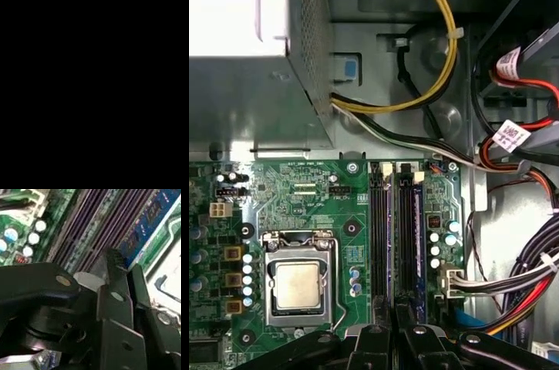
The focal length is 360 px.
excess range of the spot at pixel 172,197 relative to the spot at pixel 72,282	36 millimeters
the ram at 164,204 observed depth	163 millimeters
distance from camera to the spot at pixel 19,273	109 millimeters
the spot at pixel 115,363 camera range	86 millimeters
the spot at pixel 167,292 vs the spot at pixel 15,311 depth delta	119 millimeters
